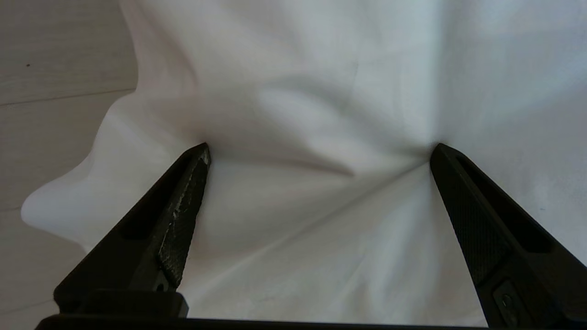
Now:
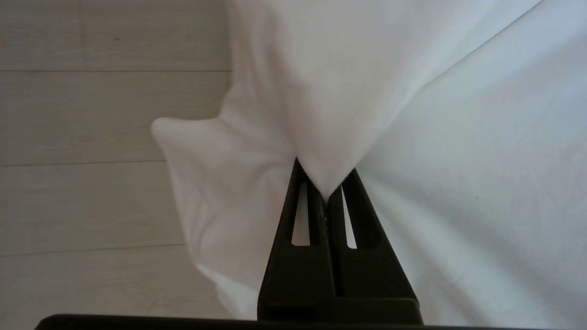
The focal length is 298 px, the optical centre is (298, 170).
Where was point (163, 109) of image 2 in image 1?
[87, 142]
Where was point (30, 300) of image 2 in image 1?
out of view
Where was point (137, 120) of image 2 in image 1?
[58, 160]
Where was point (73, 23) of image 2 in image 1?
out of view
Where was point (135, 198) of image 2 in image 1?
[73, 245]
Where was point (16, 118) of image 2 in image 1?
out of view
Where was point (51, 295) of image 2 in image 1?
out of view
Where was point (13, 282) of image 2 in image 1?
out of view
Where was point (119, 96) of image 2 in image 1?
[30, 136]
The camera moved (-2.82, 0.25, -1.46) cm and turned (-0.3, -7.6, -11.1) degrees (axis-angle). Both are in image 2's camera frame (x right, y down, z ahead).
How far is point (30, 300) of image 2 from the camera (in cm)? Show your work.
Same point in image 1: out of view, so can't triangulate
Depth by eye ~ 67.5 cm
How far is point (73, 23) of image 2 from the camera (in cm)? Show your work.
Same point in image 1: out of view, so can't triangulate
Depth by eye ~ 60.6 cm
